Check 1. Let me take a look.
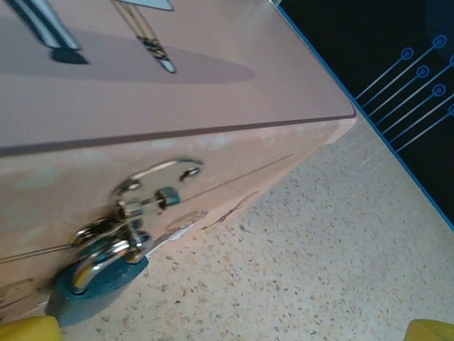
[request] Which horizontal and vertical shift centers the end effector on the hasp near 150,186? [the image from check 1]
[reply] You'd go 1.7 cm left and 4.4 cm up.
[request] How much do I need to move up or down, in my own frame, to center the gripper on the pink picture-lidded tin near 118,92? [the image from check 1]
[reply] Jog 6.3 cm up.
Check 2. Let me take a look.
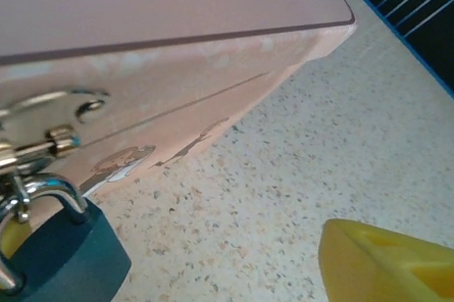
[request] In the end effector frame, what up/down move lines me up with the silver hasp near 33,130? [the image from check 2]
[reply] Go 4.0 cm up.
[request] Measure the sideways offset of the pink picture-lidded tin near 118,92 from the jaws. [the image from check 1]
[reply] Just about 2.0 cm left.
